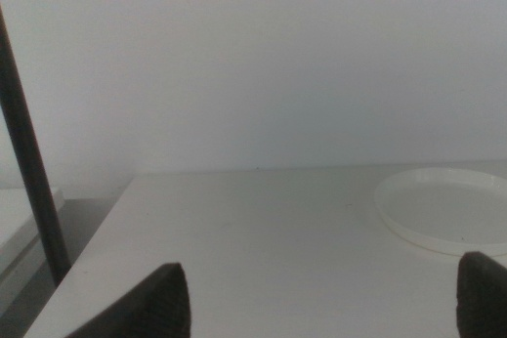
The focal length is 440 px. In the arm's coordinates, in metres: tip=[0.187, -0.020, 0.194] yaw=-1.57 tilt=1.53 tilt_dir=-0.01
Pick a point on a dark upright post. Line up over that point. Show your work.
Dark upright post: pixel (29, 167)
Spot straight below the gripper: below the picture
Gap right in the picture ≈ -0.257 m
Gap up in the picture ≈ 0.279 m
Picture right, in the arm's axes = (cos(yaw), sin(yaw)) = (cos(-1.57), sin(-1.57)) = (0.001, -1.000)
Picture up, in the arm's axes = (-sin(yaw), cos(yaw)) = (1.000, 0.001)
Move = gap right × picture right + gap up × picture up = -0.257 × (0.001, -1.000) + 0.279 × (1.000, 0.001) = (0.279, 0.257) m
Target = tip + move = (0.187, -0.020) + (0.279, 0.257) = (0.466, 0.237) m
Distance to move = √(0.279² + 0.257²) = 0.379 m
Already lined up (within 0.02 m)? 0.379 ≥ 0.02, so no
